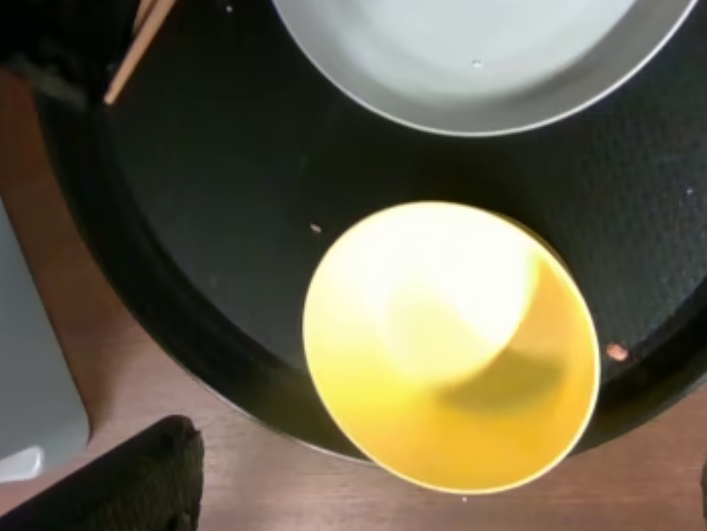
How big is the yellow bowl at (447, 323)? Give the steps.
True size ~ 12.0 cm
Edge pixels: (341, 236), (561, 456)
Size in pixels = sqrt((561 - 341)**2 + (456 - 236)**2) = 311 px
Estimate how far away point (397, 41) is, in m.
0.276
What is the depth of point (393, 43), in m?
0.276
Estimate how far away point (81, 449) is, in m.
0.399
